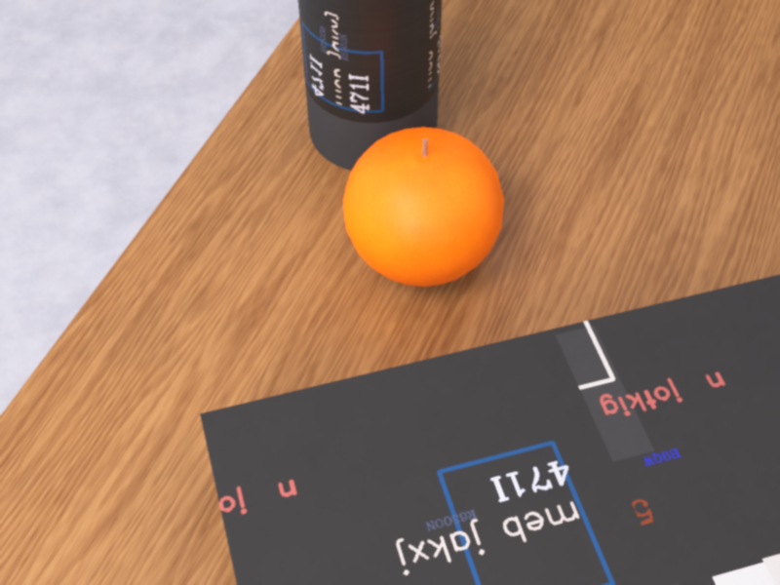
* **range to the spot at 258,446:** 49.9 centimetres
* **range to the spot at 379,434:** 50.2 centimetres
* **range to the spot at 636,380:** 51.8 centimetres
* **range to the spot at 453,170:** 56.9 centimetres
